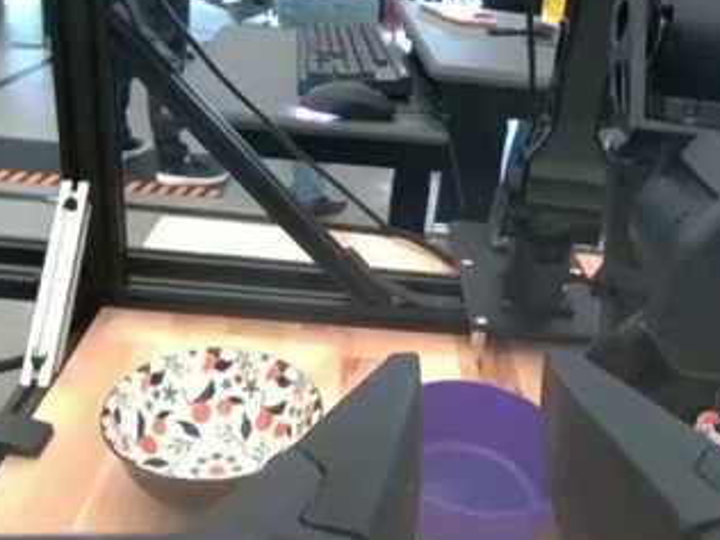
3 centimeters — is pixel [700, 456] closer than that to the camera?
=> No.
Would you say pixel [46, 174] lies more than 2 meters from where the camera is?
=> Yes.
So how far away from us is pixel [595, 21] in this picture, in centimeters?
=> 49.1 centimeters.
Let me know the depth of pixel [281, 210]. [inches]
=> 23.1 inches.
